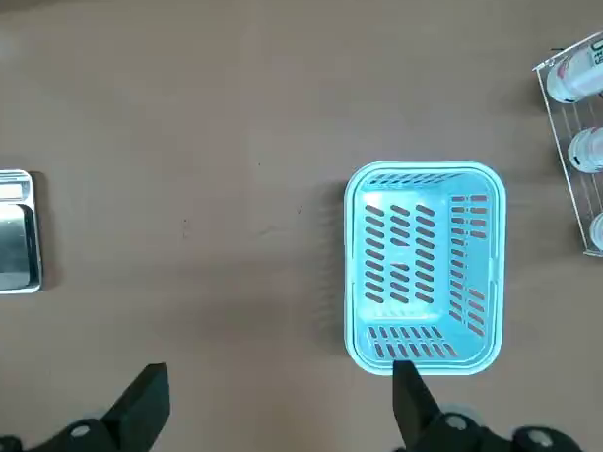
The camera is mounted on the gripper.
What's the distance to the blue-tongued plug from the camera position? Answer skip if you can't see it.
skip
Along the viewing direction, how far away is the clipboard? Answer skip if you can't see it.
skip
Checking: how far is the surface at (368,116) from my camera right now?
Roughly 24.4 inches.
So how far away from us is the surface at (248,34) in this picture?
Roughly 24.3 inches.
